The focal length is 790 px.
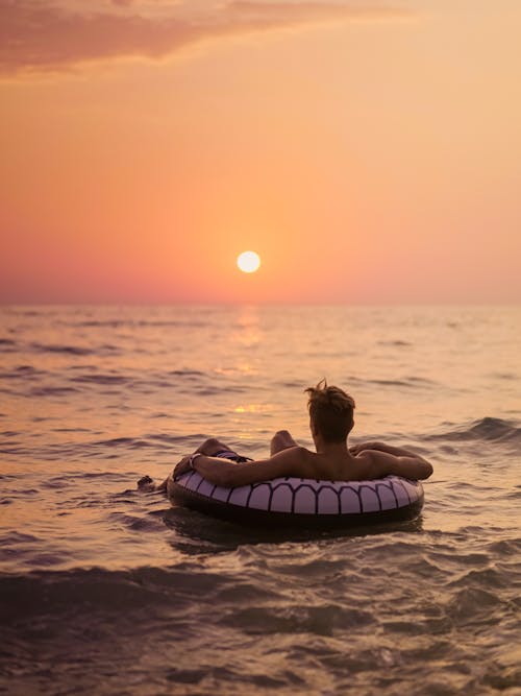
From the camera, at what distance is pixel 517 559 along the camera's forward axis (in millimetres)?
6062

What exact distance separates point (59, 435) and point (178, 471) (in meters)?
5.36

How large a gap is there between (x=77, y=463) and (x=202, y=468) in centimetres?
351

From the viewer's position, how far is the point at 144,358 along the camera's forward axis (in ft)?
109

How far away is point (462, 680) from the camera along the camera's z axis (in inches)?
158

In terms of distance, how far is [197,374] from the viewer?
2639cm

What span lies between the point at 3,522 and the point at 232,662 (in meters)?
3.57

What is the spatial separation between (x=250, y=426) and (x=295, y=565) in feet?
27.4

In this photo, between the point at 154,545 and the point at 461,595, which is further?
the point at 154,545

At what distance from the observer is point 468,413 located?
15766 millimetres

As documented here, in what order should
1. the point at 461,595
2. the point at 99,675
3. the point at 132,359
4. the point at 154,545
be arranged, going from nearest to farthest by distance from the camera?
the point at 99,675 < the point at 461,595 < the point at 154,545 < the point at 132,359

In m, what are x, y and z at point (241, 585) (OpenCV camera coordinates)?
(-0.13, 1.59, 5.31)

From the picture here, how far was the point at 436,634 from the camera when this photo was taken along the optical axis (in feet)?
15.0

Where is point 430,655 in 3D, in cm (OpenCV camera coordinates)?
(92, 166, 429)

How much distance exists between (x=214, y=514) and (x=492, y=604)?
8.79ft

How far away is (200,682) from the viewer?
3.96 m

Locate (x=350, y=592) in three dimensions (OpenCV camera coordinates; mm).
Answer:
(595, 1609, 5238)

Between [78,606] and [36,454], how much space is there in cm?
604

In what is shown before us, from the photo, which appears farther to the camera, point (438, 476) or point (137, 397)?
point (137, 397)

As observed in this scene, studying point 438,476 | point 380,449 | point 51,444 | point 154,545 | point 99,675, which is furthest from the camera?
point 51,444

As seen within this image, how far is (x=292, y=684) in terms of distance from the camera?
397 centimetres

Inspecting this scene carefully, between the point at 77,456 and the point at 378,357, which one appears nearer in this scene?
the point at 77,456

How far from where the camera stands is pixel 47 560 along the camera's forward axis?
586 centimetres
